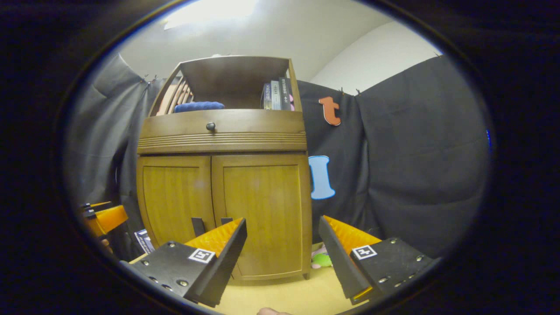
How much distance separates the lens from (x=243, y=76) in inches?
25.86

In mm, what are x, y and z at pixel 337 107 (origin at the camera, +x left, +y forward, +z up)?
(-480, 1029, 504)

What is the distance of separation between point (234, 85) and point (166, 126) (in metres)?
0.585

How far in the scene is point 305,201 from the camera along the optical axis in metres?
0.393

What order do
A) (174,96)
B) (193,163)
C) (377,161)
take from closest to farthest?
(193,163) → (174,96) → (377,161)

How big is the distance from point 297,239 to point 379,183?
0.847 meters

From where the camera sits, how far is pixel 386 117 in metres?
0.817

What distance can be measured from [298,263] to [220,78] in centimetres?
107.9

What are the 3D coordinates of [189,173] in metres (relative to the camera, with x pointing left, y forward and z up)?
(0.253, 0.329, -0.038)

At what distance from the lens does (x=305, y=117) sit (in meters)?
0.930

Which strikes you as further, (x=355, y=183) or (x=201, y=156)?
(x=355, y=183)

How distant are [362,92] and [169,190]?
1583mm

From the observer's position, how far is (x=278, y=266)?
0.346m

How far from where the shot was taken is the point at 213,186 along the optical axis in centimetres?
34.2

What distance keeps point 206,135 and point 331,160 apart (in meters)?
0.792

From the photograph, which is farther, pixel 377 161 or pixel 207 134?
pixel 377 161

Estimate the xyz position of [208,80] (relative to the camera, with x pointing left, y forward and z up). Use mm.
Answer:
(432, 626, 548)

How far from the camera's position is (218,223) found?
32.7cm

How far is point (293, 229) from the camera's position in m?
0.377

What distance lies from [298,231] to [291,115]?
419 mm

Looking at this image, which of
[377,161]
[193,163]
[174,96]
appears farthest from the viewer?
[377,161]

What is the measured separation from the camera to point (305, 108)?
3.094 ft

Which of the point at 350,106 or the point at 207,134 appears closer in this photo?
the point at 207,134
